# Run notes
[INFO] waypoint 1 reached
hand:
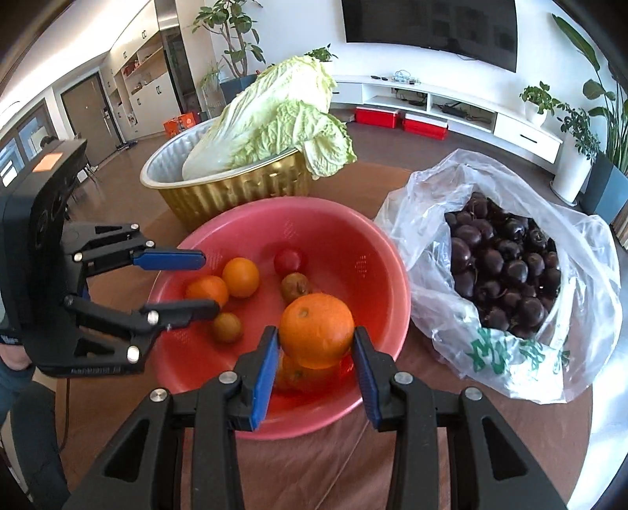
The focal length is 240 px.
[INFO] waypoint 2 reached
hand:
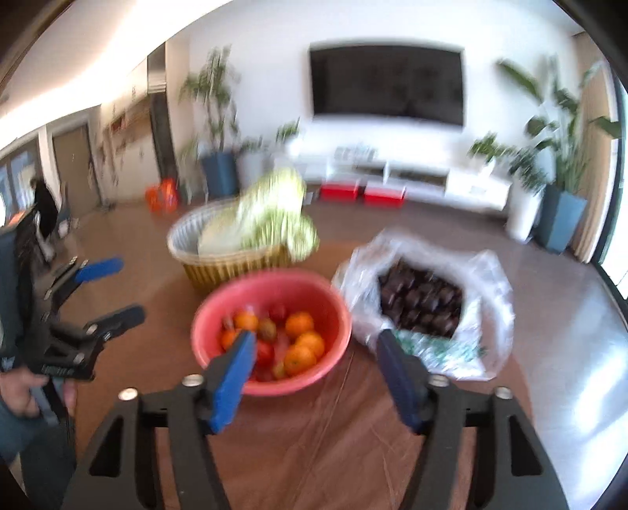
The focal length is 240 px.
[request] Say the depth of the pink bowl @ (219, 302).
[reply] about 32 centimetres
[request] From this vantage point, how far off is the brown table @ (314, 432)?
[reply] about 22 centimetres
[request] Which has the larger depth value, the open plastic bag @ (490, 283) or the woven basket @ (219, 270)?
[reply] the woven basket
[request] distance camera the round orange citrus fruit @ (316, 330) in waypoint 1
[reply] about 10 centimetres
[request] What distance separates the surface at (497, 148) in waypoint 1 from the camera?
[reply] about 141 centimetres
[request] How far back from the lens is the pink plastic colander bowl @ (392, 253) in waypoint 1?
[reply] about 16 centimetres
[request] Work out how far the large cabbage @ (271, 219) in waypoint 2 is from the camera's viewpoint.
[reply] about 34 centimetres
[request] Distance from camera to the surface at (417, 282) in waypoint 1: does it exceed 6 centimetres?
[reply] yes
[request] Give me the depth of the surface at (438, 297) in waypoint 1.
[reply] about 14 centimetres
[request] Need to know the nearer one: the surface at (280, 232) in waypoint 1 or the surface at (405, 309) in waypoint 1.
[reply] the surface at (405, 309) in waypoint 1
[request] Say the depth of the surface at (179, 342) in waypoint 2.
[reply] about 32 centimetres
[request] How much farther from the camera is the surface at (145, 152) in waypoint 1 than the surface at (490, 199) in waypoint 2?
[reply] 96 centimetres
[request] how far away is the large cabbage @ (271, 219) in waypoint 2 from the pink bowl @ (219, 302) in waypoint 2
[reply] about 14 centimetres
